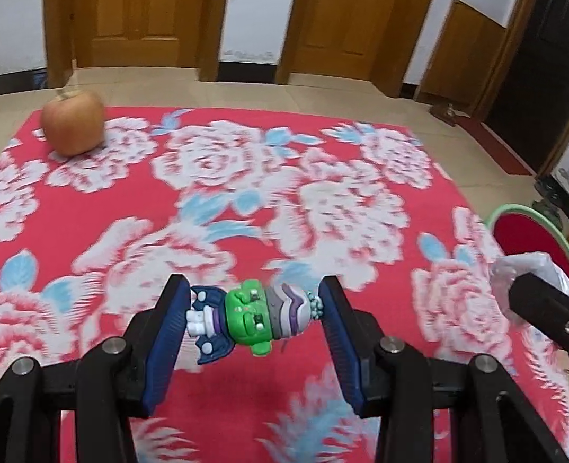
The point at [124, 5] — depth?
Around 133.9 cm.

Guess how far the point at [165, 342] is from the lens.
Around 8.7 cm.

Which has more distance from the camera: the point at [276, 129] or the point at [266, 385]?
The point at [276, 129].

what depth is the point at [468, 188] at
Around 152.3 cm.

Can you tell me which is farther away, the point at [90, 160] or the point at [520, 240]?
The point at [520, 240].

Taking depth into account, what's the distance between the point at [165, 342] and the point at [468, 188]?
Around 177.6 cm.

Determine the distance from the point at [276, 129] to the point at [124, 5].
Around 173.1 cm.

